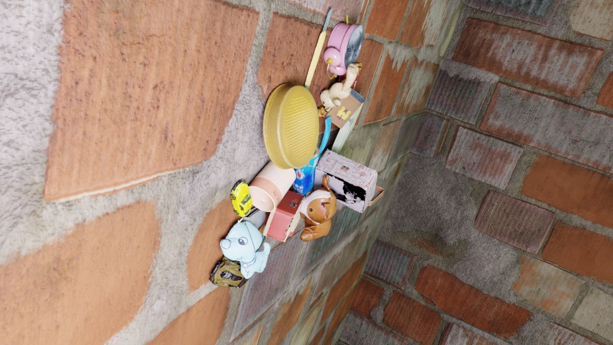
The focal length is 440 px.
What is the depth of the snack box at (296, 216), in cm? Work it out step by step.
Edges: (305, 196), (287, 237)
Physical size: about 13.8 cm
Size in pixels = sqrt((305 - 287)^2 + (237 - 196)^2) = 45 px
Depth = focal length * physical size / size in pixels = 440 * 13.8 / 45 = 134.9 cm
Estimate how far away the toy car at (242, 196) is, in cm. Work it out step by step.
Edges: (237, 181), (246, 216)
Physical size: about 8.4 cm
Size in pixels = sqrt((246 - 237)^2 + (216 - 181)^2) = 36 px
Depth = focal length * physical size / size in pixels = 440 * 8.4 / 36 = 102.7 cm
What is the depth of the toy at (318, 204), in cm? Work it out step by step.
Edges: (324, 176), (324, 236)
Physical size: about 17.7 cm
Size in pixels = 236 - 176 = 60 px
Depth = focal length * physical size / size in pixels = 440 * 17.7 / 60 = 129.8 cm
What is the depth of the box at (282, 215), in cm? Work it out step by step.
Edges: (296, 192), (274, 238)
Physical size: about 13.4 cm
Size in pixels = sqrt((296 - 274)^2 + (238 - 192)^2) = 51 px
Depth = focal length * physical size / size in pixels = 440 * 13.4 / 51 = 115.6 cm
